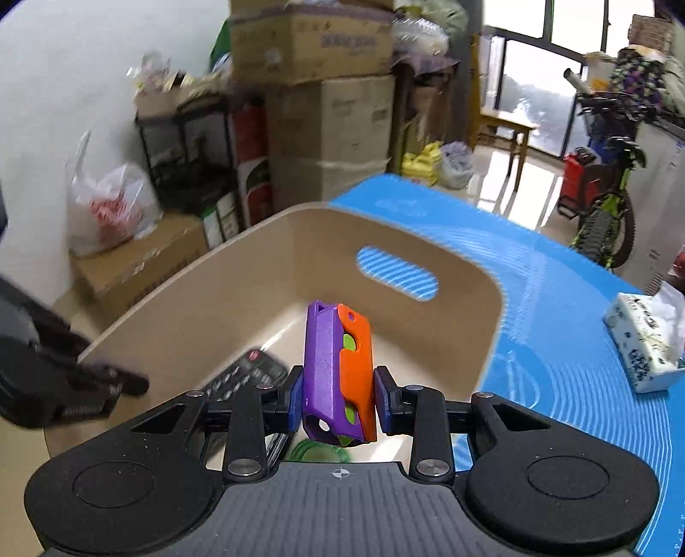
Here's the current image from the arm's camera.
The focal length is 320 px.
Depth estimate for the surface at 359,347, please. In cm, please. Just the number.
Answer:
13.9
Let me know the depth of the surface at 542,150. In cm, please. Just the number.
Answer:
230.3
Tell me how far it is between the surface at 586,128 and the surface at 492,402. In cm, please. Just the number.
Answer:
147.6
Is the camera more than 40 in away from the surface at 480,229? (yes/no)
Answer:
No.
